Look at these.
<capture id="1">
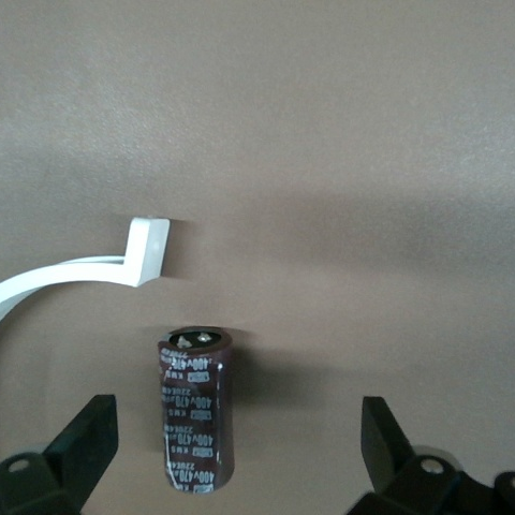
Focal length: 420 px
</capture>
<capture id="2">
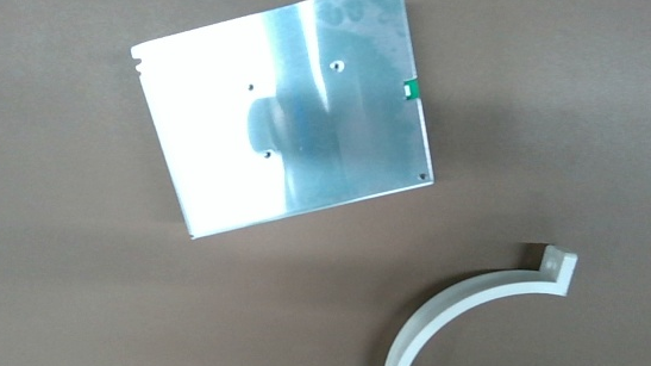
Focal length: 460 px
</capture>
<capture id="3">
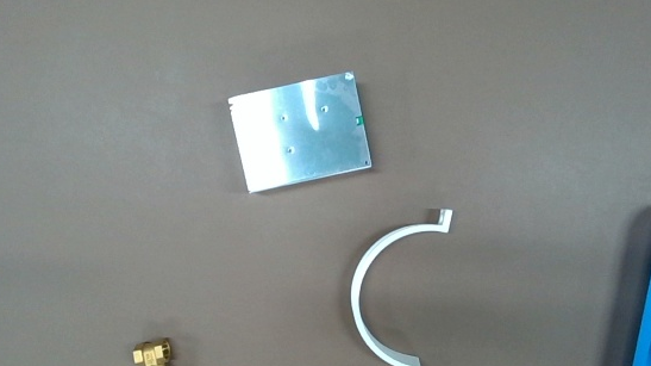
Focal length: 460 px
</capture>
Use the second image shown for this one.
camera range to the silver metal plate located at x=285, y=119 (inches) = 9
